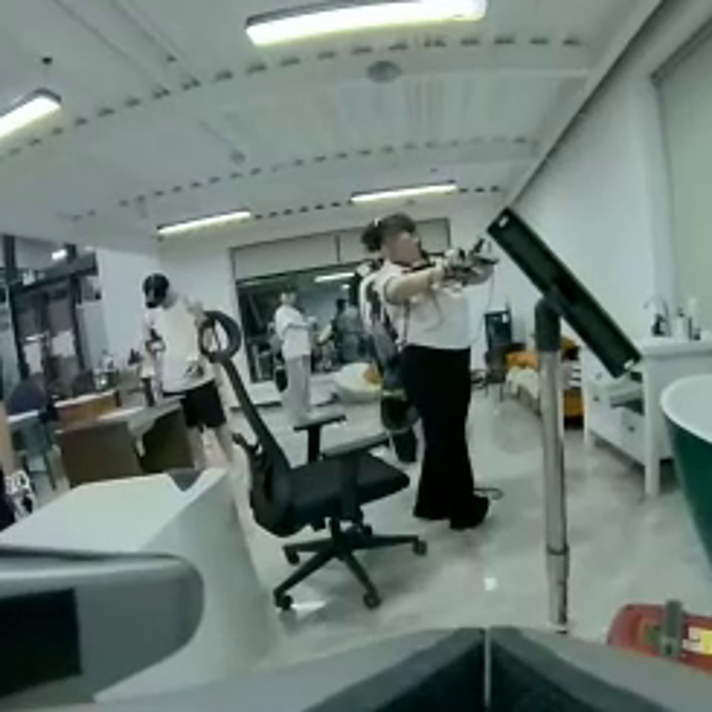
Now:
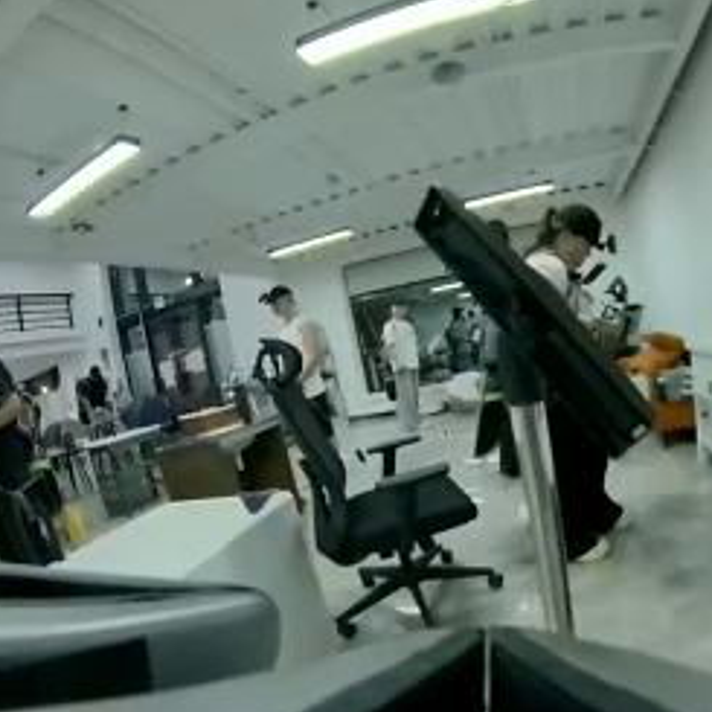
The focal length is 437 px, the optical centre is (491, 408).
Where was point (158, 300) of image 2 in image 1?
[27, 276]
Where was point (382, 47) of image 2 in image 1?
[327, 38]
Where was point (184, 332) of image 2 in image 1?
[52, 312]
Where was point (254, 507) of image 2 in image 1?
[184, 484]
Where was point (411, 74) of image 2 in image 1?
[342, 65]
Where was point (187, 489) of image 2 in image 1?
[88, 472]
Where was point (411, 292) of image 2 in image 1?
[297, 280]
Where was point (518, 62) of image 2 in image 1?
[446, 70]
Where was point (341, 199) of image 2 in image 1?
[242, 178]
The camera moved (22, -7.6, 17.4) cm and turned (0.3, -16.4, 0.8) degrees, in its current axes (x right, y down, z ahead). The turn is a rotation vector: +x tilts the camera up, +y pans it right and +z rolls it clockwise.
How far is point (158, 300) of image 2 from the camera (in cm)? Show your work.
Same point in image 1: (27, 276)
Lens distortion: too large to triangulate
Depth by eye ~ 450.6 cm
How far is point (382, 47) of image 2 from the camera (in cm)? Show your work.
Same point in image 1: (327, 38)
Lens distortion: too large to triangulate
Depth by eye ~ 221.5 cm
